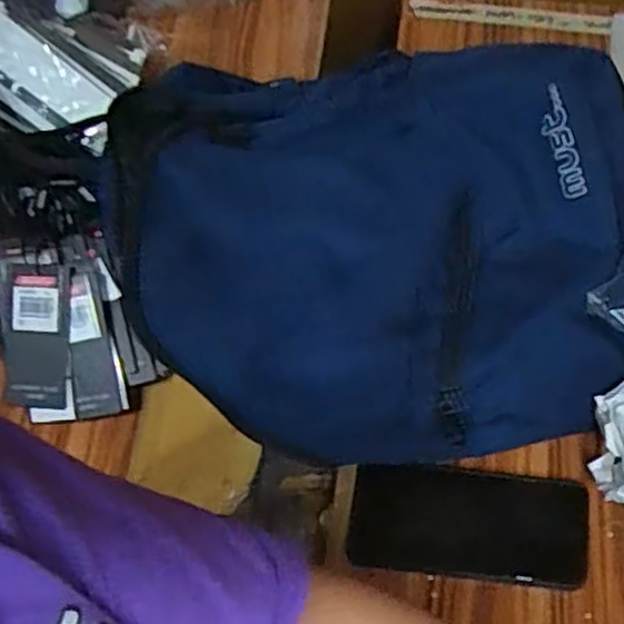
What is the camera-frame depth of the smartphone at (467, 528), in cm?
57.9
